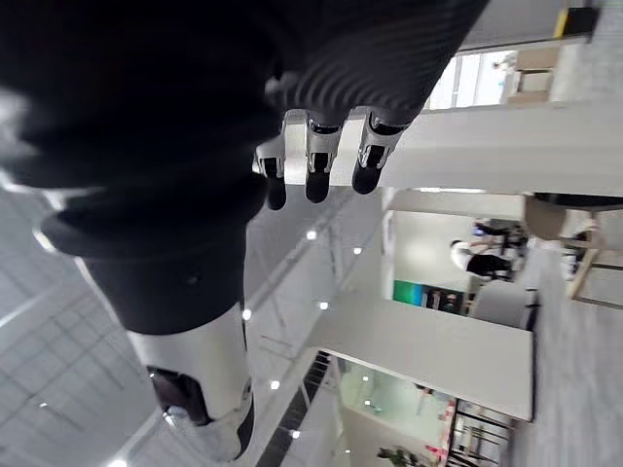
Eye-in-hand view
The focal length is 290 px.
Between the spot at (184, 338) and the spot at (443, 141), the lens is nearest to the spot at (184, 338).
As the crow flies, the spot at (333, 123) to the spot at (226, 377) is 0.094 m.
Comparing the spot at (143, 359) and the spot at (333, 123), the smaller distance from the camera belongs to the spot at (143, 359).
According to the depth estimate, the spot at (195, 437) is 0.090 m from the camera.
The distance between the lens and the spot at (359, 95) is 0.068 m.
